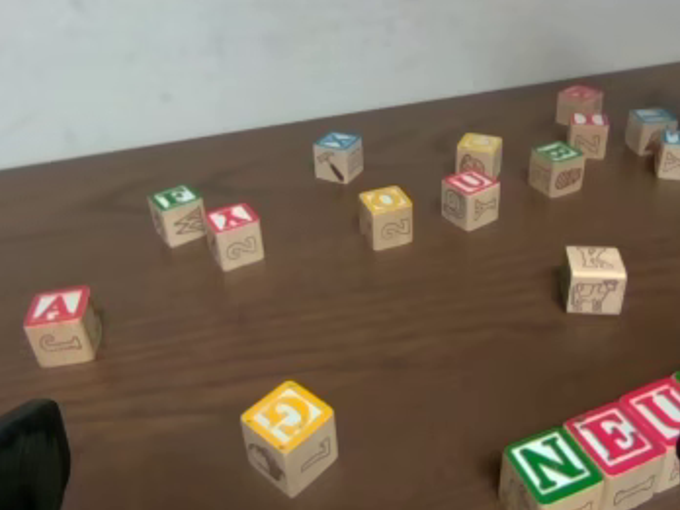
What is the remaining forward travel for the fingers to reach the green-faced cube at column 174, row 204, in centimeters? Around 32.4 cm.
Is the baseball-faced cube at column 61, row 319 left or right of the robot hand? Left.
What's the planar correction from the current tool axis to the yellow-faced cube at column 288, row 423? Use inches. Left by 1.3 in / down by 5.0 in.
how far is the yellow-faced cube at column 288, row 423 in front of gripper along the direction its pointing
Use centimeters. Around 13.3 cm.
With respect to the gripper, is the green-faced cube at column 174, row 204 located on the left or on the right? Left.
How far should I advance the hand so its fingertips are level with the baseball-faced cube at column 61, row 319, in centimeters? Around 20.5 cm.
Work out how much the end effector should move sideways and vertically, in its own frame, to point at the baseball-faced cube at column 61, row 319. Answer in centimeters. Left by 16.3 cm / down by 12.6 cm.
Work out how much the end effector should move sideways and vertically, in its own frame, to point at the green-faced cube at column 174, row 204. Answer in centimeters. Left by 13.4 cm / down by 11.5 cm.
